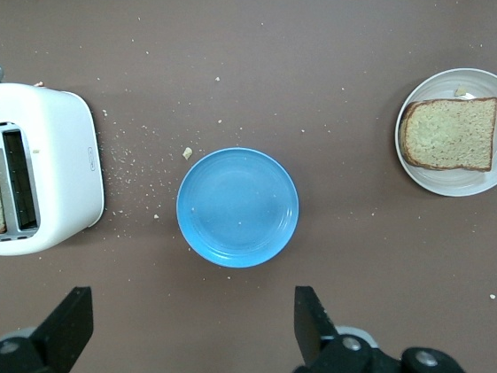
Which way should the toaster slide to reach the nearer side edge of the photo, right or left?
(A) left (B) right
(A)
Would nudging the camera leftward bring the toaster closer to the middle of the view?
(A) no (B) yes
(B)
